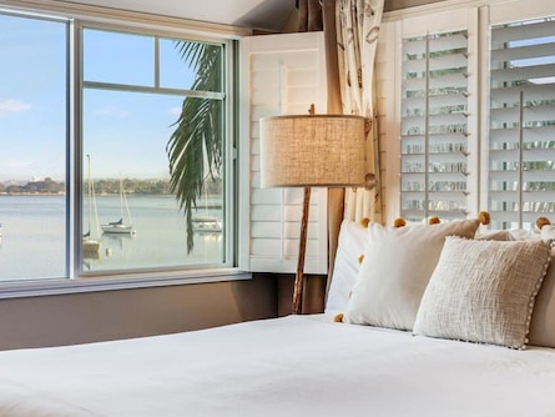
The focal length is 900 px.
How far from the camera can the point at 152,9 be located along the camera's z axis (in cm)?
439

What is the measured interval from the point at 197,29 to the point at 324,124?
100cm

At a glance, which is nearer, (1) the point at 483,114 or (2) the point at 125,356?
(2) the point at 125,356

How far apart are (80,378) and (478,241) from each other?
1.50 meters

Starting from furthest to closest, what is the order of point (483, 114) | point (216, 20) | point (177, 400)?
1. point (216, 20)
2. point (483, 114)
3. point (177, 400)

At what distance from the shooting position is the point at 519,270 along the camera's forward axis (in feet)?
9.85

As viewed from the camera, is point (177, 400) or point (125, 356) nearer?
point (177, 400)

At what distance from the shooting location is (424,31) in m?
4.17

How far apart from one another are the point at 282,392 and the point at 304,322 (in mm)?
1291

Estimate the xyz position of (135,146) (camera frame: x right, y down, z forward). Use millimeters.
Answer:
(-708, -307, 4461)

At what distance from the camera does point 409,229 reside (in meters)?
3.56

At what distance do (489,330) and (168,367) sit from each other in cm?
107

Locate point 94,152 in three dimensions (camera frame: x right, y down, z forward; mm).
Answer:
(-879, -266, 4291)

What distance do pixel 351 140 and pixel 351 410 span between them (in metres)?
2.07

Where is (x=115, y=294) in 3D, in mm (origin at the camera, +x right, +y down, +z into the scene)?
(-778, 410, 4302)

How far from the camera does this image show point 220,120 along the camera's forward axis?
15.7ft

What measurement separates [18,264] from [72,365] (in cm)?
152

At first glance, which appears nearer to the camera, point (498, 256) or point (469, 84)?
point (498, 256)

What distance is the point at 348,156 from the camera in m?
4.05

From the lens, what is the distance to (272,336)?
3.24 meters

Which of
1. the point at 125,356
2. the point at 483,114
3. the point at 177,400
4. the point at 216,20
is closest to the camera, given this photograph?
the point at 177,400

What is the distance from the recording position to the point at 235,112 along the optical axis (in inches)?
189

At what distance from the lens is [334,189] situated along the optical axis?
4409mm
